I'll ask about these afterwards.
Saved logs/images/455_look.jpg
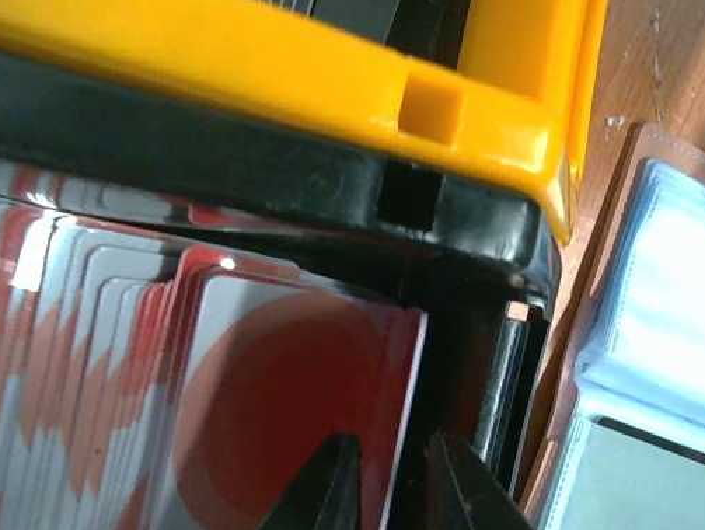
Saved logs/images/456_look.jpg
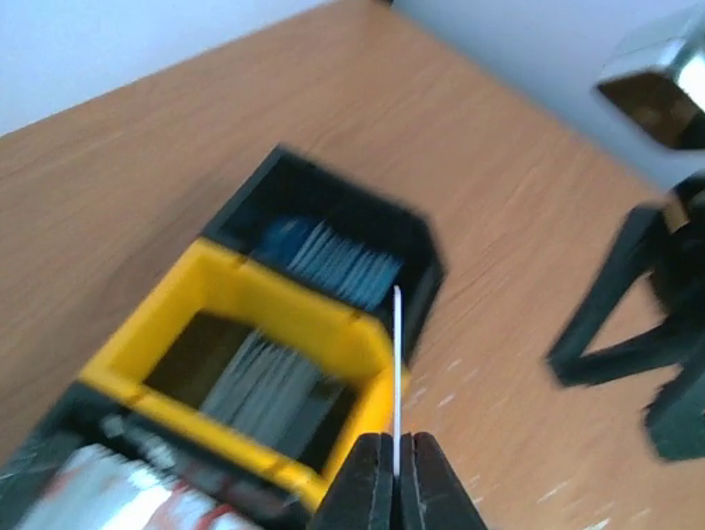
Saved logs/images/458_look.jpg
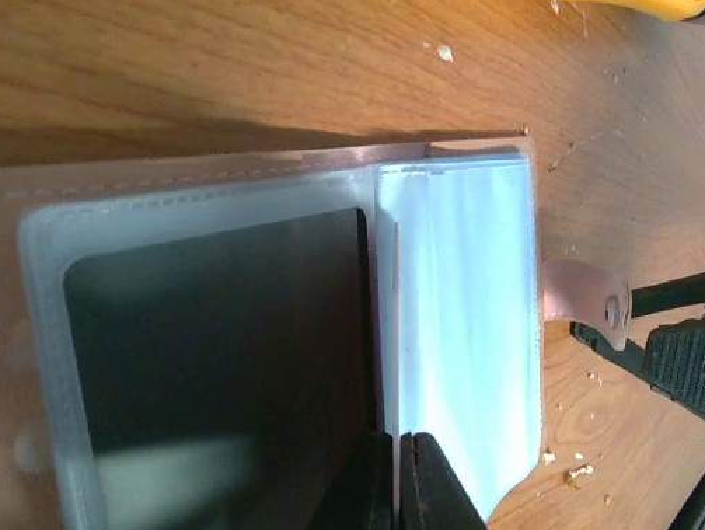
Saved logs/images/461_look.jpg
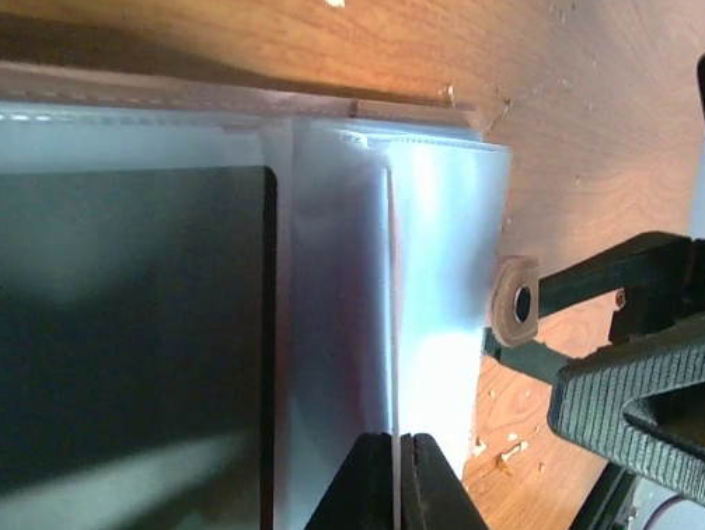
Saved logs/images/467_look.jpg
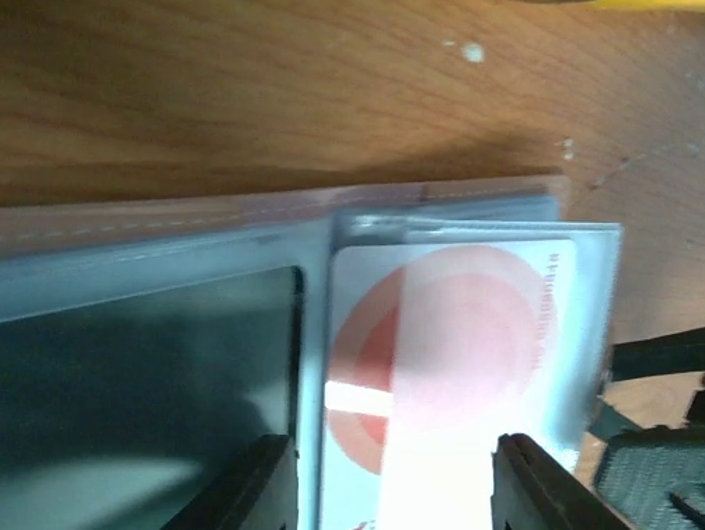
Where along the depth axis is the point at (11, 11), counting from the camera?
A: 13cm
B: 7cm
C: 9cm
B: 7cm
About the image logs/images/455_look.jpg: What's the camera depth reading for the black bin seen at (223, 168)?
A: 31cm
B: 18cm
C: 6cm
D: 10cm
C: 6cm
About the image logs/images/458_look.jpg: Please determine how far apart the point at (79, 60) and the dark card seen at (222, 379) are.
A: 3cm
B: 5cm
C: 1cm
B: 5cm
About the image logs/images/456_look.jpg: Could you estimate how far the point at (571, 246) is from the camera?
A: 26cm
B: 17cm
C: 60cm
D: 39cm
C: 60cm
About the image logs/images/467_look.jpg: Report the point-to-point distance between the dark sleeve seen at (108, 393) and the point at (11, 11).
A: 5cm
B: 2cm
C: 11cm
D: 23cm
A: 5cm
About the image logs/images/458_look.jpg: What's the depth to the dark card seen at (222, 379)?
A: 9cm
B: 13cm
A: 9cm
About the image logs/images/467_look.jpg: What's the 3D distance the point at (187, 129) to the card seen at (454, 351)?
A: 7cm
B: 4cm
A: 7cm
